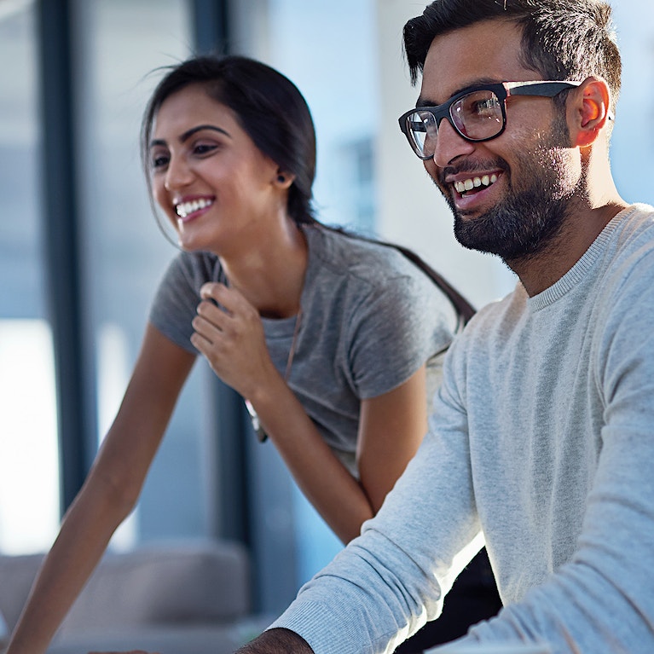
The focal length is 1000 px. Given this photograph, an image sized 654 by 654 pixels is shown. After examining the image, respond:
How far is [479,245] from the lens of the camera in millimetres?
1232

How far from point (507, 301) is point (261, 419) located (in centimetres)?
49

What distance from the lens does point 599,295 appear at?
43.7 inches

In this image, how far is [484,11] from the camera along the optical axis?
1.22 m

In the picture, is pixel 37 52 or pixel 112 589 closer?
pixel 112 589

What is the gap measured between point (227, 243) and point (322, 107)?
6.49 feet

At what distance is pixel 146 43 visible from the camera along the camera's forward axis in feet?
14.9

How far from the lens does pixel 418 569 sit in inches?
48.8

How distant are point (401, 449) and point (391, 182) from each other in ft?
5.87

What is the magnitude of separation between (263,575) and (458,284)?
178 centimetres

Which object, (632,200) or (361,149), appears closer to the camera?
(632,200)

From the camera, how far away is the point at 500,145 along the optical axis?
118 cm

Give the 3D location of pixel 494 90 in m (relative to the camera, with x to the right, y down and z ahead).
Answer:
(0.19, -0.28, 1.16)

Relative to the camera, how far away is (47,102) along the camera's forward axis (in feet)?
15.7

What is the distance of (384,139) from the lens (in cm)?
333

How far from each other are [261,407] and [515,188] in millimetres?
612

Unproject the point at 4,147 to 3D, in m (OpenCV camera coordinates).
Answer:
(-1.51, -0.84, 4.66)

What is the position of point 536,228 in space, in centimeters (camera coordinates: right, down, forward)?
(25, -12, 119)

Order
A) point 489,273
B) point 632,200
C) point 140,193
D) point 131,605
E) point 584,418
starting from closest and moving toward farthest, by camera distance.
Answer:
1. point 584,418
2. point 632,200
3. point 489,273
4. point 131,605
5. point 140,193

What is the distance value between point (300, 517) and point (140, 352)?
209 centimetres

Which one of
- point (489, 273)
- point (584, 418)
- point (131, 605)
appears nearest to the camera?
point (584, 418)

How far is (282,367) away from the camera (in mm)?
1822

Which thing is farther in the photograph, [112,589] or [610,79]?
[112,589]
